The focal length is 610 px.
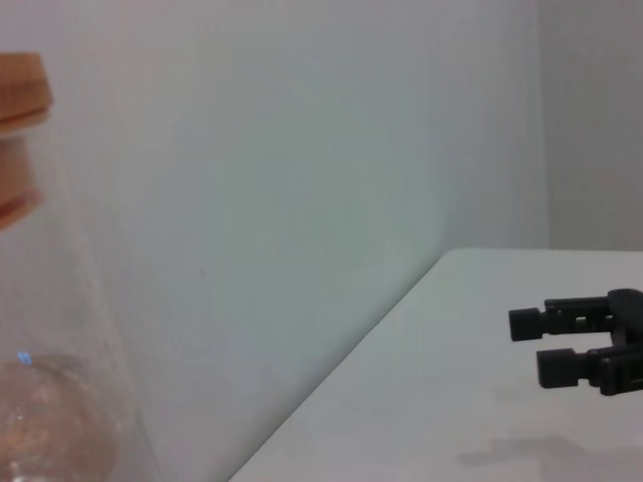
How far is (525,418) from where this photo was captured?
0.476m

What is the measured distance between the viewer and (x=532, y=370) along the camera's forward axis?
1.755ft

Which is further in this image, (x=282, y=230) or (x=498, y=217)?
(x=498, y=217)

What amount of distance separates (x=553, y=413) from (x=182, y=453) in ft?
0.920

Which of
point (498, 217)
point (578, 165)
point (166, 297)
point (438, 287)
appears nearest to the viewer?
point (166, 297)

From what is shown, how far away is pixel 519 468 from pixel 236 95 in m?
0.337

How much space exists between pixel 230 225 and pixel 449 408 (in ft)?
0.760

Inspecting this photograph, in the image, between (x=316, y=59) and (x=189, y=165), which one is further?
(x=316, y=59)

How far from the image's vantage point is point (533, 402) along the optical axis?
0.493m

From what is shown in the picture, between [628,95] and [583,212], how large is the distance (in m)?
0.223

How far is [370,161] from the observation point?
640 millimetres

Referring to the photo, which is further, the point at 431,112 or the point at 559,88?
the point at 559,88

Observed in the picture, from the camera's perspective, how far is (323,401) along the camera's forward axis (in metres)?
0.540

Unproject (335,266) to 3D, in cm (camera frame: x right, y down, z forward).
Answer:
(2.0, 2.2, 59.4)

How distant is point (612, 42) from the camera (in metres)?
1.039

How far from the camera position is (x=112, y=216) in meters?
0.379

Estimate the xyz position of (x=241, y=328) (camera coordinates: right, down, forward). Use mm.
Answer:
(-58, 67, 483)

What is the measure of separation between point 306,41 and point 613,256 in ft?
1.477

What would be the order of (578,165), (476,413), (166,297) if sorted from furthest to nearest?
(578,165) > (476,413) > (166,297)

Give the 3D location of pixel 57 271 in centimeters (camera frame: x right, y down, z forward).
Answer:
(-14.7, 1.6, 35.3)

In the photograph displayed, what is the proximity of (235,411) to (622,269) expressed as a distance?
46.9 centimetres

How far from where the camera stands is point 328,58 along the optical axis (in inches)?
22.32

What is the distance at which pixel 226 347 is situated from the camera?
469 mm
